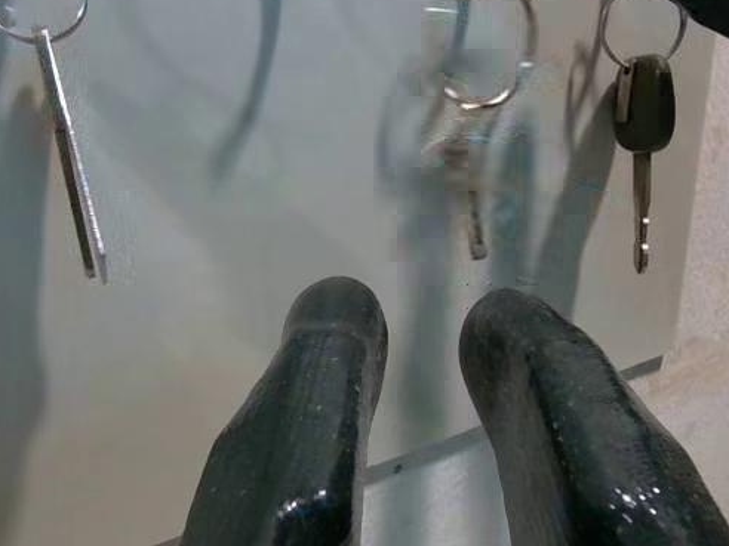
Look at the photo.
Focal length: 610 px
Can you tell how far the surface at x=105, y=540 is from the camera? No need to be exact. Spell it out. Seventeen centimetres
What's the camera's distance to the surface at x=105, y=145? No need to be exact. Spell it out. Fourteen centimetres
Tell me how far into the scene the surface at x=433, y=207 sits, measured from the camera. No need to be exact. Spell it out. Nineteen centimetres
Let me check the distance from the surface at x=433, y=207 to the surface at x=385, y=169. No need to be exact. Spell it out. Two centimetres
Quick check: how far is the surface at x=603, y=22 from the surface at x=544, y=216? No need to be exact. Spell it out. Seven centimetres
